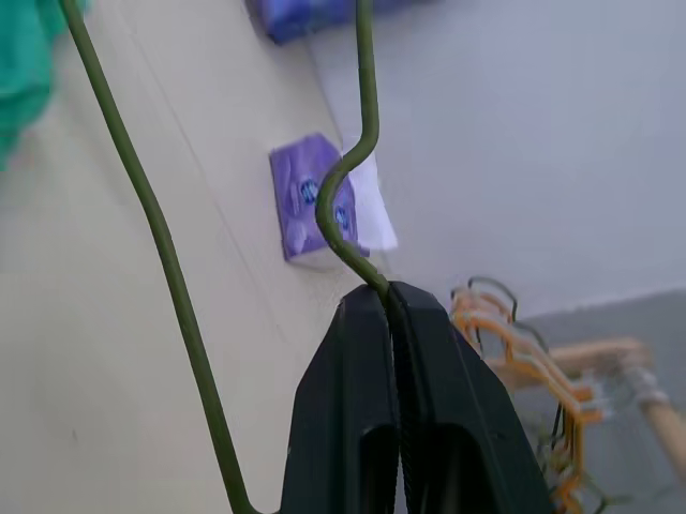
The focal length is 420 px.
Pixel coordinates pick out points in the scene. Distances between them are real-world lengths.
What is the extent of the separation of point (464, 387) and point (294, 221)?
372mm

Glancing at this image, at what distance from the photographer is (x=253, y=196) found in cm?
40.4

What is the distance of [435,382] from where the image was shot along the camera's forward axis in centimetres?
6.4

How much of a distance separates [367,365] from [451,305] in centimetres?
44.1

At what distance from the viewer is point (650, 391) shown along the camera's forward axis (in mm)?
418

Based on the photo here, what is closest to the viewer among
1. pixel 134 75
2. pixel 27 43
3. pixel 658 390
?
pixel 27 43

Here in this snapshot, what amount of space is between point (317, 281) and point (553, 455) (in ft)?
1.123

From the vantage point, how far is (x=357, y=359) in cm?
6.8

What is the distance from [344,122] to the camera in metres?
0.682

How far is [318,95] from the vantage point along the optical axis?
2.225 feet

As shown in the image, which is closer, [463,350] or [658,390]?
[463,350]

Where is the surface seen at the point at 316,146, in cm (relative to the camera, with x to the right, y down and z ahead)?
(-2.2, -11.5, 43.8)

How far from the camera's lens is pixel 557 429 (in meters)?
0.482

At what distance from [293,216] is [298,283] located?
0.241ft

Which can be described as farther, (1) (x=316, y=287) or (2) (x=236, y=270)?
(1) (x=316, y=287)

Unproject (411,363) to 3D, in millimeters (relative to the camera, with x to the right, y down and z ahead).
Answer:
(12, 17, 68)

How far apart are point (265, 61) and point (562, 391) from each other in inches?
20.31

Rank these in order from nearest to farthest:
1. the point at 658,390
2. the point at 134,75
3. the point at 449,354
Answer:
the point at 449,354 < the point at 134,75 < the point at 658,390

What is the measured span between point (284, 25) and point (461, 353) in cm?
52.8

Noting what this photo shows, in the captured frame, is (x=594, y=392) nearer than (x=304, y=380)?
No

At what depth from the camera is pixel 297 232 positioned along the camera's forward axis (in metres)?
0.425

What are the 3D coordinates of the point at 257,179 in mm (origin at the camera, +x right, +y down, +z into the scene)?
(-80, -78, 422)

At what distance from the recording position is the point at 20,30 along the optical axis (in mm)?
168
